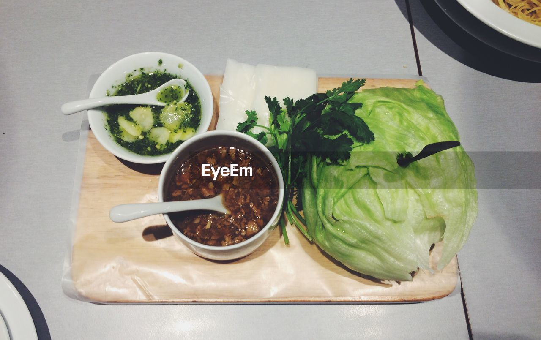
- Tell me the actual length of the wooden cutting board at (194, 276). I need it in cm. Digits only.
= 36.8
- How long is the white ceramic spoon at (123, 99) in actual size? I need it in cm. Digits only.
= 12.5
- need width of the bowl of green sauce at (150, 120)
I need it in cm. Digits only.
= 10.8
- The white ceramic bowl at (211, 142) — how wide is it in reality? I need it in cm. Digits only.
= 11.0
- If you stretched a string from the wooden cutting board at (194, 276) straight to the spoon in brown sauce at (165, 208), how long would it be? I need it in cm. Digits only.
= 9.0
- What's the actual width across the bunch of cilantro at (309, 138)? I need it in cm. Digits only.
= 10.2
